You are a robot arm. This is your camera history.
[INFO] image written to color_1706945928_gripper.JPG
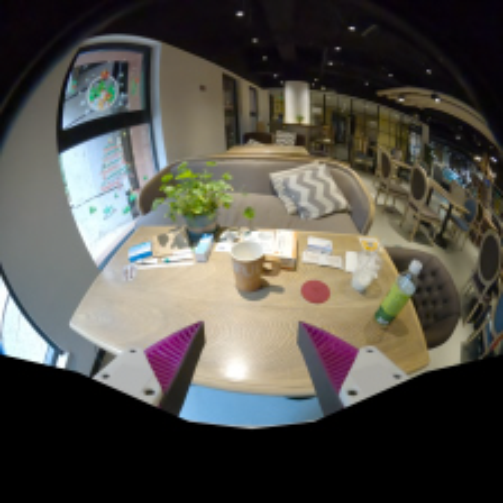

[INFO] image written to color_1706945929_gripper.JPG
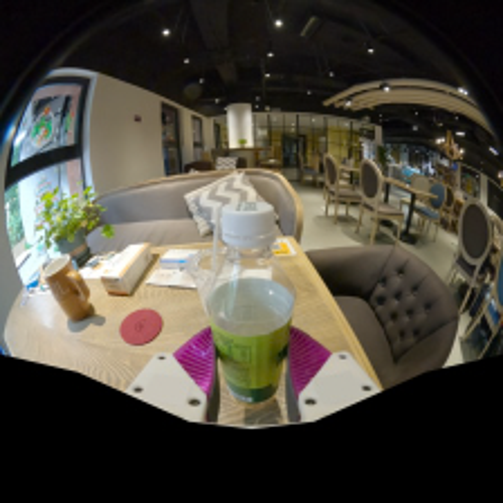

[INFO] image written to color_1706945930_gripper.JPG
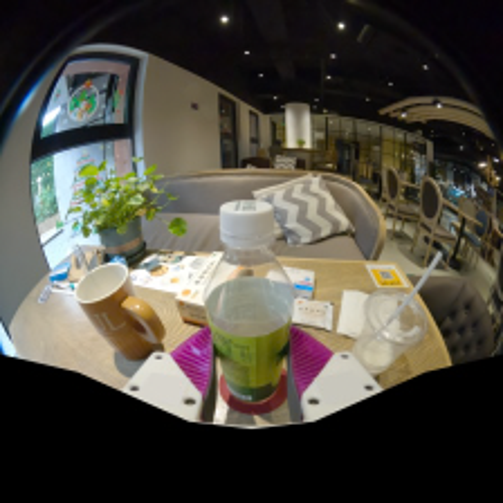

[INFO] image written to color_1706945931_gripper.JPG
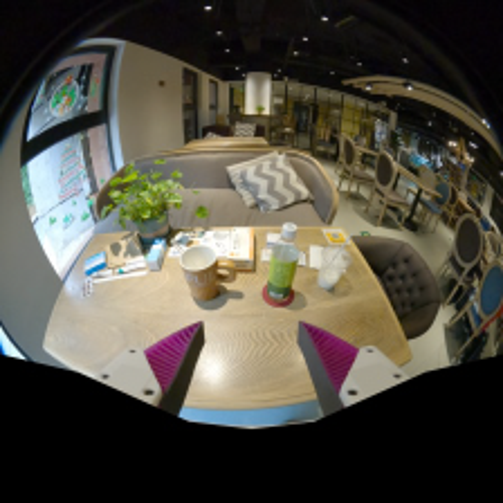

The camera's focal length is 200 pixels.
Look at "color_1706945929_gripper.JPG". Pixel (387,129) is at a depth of 163.7 in.
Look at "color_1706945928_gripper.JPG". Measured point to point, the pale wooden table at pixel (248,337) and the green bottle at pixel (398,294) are 15.1 in apart.
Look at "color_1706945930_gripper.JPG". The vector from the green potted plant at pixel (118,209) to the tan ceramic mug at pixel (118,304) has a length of 12.5 in.
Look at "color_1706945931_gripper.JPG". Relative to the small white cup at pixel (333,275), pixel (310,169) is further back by 34.9 in.
